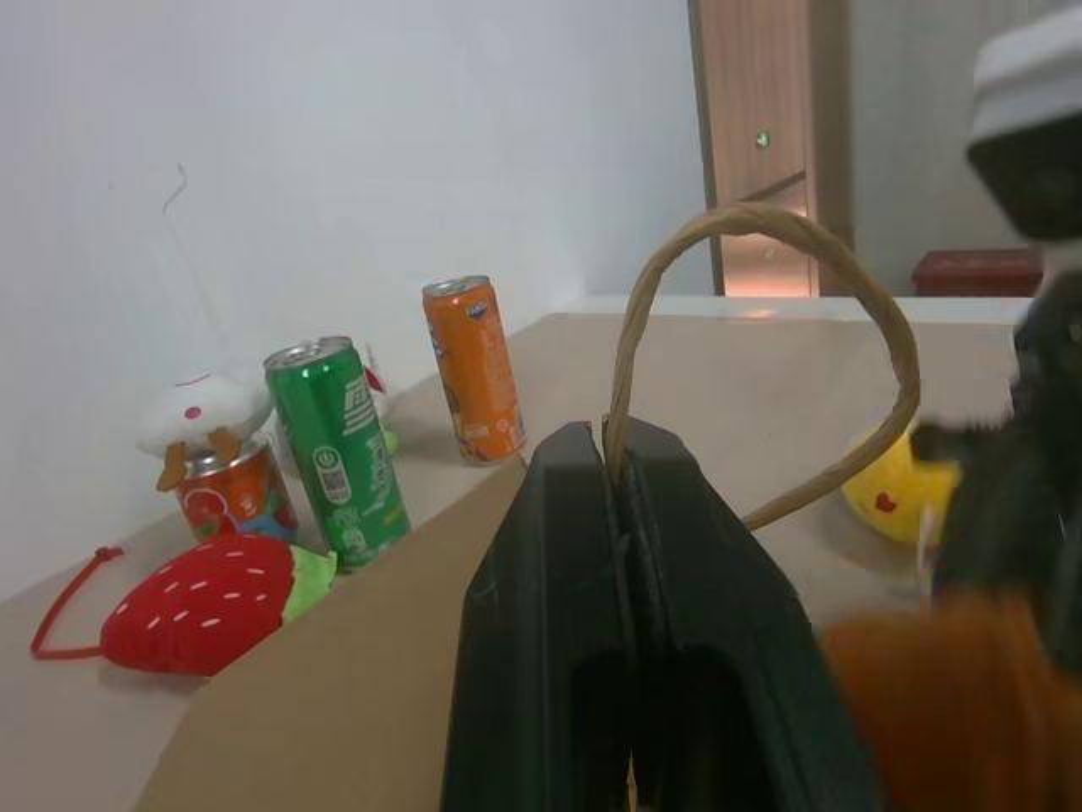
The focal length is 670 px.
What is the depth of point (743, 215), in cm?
8.1
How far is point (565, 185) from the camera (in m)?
0.902
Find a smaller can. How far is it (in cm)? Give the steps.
Location: (460, 305)
Endpoints: (441, 378), (509, 362)
Size in the image = sqrt((509 - 441)**2 + (378 - 362)**2) = 70 px
Physical size ~ 5.3 cm
Depth = focal length * physical size / size in the image = 670 * 5.3 / 70 = 50.7 cm
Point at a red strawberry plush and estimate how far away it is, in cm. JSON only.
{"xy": [234, 587], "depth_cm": 35.3}
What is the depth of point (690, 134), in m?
1.140
